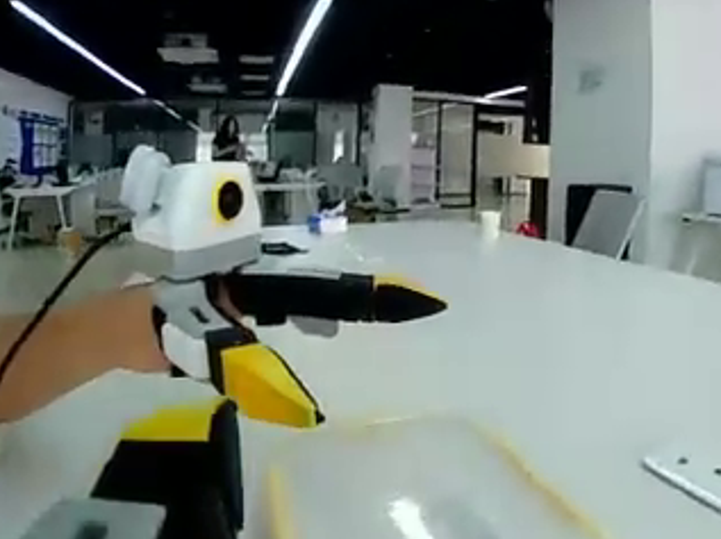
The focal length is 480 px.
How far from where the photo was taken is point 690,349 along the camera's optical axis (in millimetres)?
527

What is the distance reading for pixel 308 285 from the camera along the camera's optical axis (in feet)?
1.002

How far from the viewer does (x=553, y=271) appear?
104.3 cm

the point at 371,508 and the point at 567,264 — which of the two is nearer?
the point at 371,508

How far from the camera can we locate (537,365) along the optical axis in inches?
21.84

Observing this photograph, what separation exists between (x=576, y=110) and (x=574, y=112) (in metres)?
0.026

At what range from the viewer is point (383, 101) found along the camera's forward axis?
21.494 ft

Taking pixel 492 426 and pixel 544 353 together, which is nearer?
pixel 492 426

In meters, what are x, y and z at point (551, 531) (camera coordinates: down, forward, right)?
(0.187, 0.279, 0.115)

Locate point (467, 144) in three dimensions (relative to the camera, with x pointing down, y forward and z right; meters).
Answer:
(-1.714, 6.289, 1.437)

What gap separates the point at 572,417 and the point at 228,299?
1.106 ft

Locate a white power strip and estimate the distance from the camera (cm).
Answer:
(710, 487), 26.7 cm

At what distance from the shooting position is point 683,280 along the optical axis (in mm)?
874

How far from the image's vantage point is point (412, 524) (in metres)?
0.309

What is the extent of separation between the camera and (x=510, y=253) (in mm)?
1279

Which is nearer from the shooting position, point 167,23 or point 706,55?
point 706,55

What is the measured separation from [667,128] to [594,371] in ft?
8.590

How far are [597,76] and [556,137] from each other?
1.926ft
